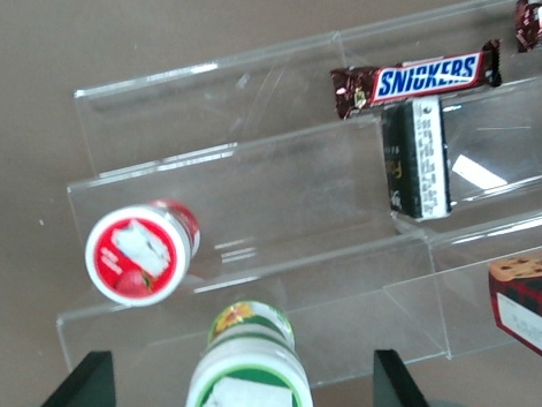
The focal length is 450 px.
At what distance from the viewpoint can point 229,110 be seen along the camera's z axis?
1.339 feet

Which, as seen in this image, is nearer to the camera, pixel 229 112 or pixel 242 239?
pixel 242 239

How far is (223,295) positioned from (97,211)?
0.398 feet

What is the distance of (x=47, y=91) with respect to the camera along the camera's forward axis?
40.2 centimetres

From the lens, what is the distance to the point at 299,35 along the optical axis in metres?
0.405

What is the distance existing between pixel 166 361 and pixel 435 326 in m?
0.169

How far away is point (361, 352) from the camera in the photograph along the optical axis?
27.5 centimetres

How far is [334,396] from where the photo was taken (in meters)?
0.432

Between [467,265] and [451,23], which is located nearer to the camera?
[467,265]

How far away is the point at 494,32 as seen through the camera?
0.411 m

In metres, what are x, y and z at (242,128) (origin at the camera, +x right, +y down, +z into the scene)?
(-0.027, -0.069, 0.410)

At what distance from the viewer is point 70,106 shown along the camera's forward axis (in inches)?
15.89

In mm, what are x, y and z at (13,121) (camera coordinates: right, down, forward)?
(-235, -75, 403)

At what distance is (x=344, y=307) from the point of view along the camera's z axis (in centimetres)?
27.3

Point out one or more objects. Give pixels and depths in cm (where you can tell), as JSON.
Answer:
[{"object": "red-lidded bottle", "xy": [139, 254], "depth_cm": 24.2}, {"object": "clear acrylic riser", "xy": [360, 261]}]

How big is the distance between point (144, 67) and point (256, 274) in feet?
0.781

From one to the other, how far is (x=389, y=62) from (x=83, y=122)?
287 millimetres

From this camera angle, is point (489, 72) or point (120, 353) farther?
point (489, 72)
